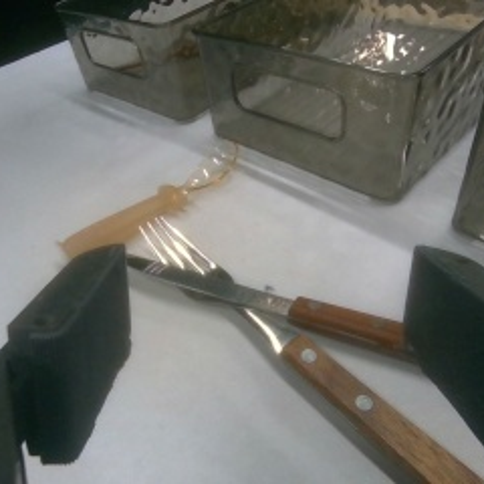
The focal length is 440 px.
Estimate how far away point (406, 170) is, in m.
0.236
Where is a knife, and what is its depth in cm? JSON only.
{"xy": [329, 319], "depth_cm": 18.9}
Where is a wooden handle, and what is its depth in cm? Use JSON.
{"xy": [418, 456], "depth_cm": 14.3}
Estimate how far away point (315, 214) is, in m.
0.253
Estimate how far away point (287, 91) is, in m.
0.263
